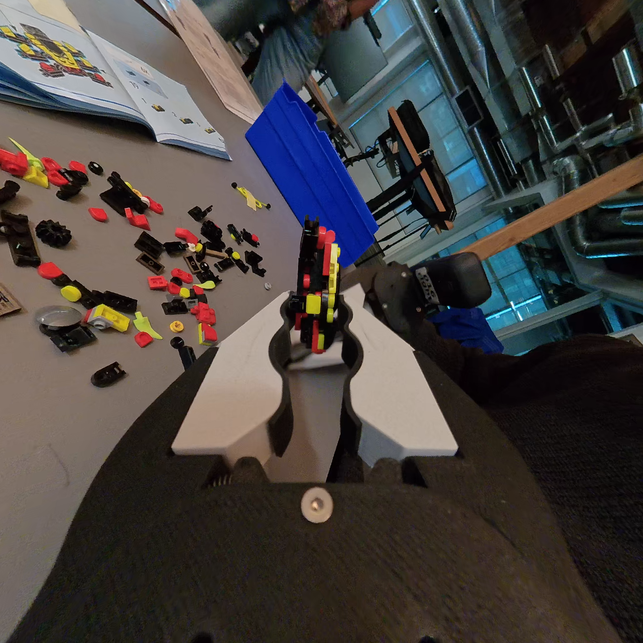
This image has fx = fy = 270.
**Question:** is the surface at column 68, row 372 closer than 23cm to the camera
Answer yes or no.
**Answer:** yes

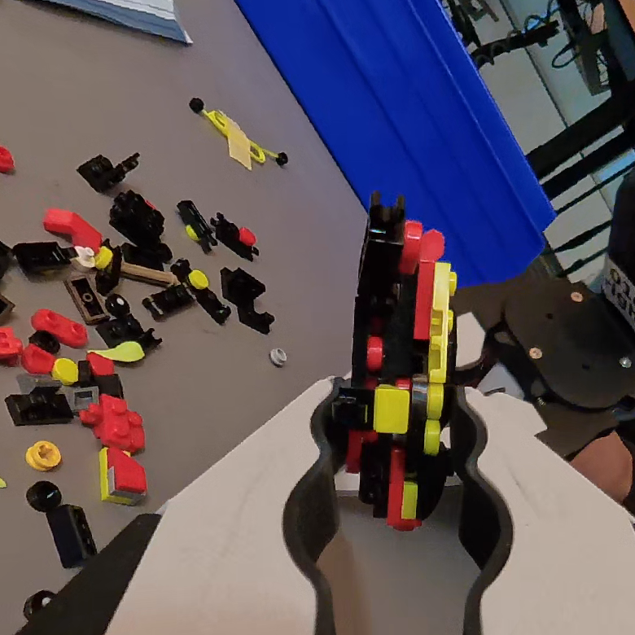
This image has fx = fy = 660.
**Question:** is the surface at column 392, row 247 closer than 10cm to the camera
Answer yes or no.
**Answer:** no

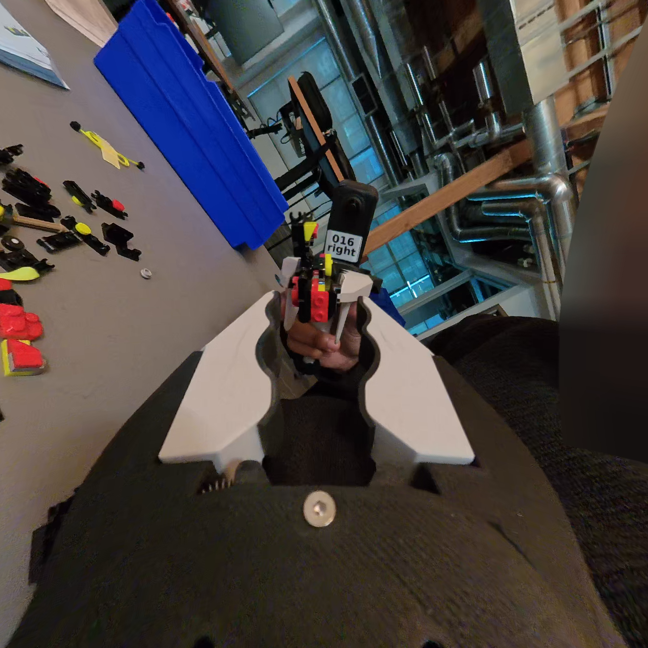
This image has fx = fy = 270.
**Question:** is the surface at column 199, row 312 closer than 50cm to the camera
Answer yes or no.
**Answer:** yes

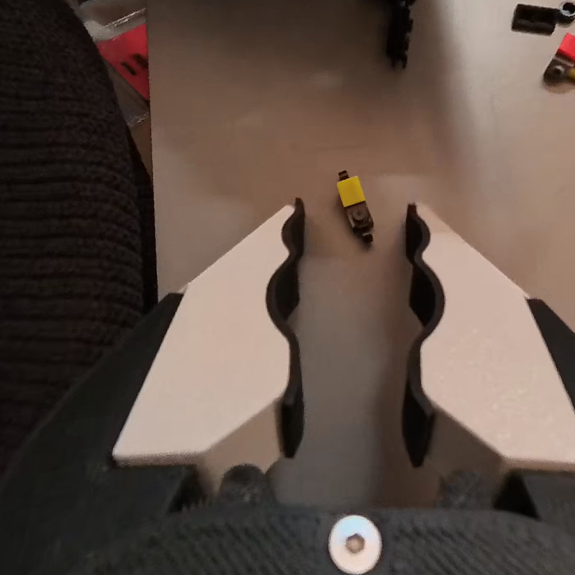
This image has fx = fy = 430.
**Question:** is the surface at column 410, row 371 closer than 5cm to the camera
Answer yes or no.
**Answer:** no

